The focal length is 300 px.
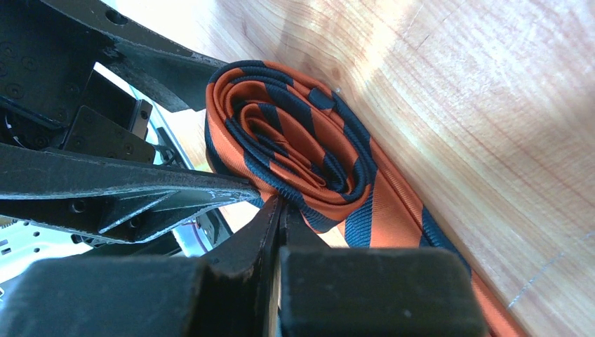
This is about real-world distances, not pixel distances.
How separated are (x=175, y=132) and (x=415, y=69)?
386mm

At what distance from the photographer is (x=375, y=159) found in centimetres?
12.8

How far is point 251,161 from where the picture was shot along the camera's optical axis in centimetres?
11.8

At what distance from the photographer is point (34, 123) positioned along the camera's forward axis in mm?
138

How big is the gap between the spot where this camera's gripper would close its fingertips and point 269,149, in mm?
36

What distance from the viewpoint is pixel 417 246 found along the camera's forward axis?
12.3cm

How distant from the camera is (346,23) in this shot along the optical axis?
0.118 metres

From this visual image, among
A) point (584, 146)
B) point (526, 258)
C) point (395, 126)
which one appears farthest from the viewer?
point (395, 126)

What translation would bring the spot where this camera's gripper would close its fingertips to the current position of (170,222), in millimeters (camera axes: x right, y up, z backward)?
(-59, -11, -8)

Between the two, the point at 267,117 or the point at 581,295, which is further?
the point at 267,117

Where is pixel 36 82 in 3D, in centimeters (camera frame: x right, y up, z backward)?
(-11.3, 3.7, -13.1)

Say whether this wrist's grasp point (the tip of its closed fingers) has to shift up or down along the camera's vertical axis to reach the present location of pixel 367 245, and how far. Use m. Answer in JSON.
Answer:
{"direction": "down", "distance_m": 0.018}

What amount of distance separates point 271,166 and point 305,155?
19 mm

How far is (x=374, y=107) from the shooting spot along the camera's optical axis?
4.81 inches

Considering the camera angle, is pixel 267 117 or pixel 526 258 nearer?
pixel 526 258

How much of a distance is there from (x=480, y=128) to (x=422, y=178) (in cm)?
3.0

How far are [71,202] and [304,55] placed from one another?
0.126 metres

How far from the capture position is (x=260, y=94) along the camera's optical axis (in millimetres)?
133

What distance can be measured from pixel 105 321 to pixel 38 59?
153mm

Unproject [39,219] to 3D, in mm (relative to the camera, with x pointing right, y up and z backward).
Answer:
(-105, -22, -122)

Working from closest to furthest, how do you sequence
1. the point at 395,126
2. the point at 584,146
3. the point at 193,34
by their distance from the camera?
the point at 584,146 < the point at 395,126 < the point at 193,34

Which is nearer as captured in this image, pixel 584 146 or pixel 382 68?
pixel 584 146

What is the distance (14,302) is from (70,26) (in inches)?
5.70

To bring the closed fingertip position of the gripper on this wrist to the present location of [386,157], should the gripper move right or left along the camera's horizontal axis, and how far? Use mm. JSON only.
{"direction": "right", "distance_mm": 45}

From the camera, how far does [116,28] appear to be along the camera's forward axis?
0.139 metres

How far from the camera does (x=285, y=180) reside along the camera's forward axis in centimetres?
11.6

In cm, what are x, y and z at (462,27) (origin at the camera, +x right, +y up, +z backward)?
(4.8, 4.0, -8.5)
